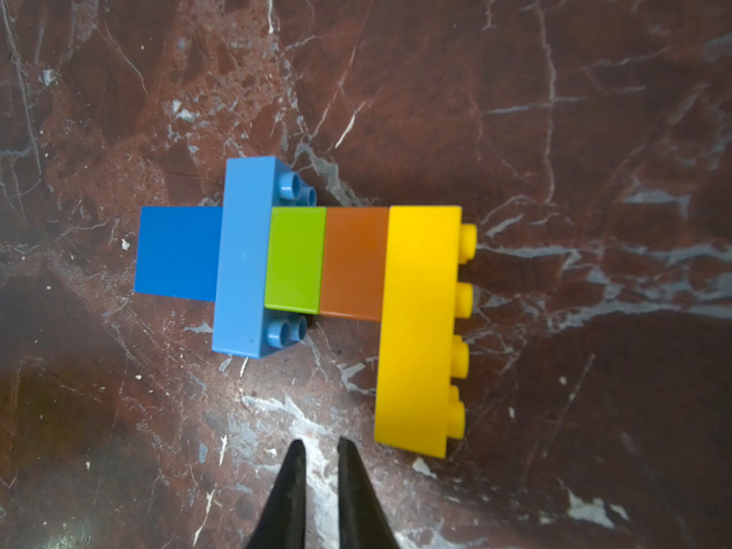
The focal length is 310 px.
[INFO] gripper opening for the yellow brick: 0.8 inches
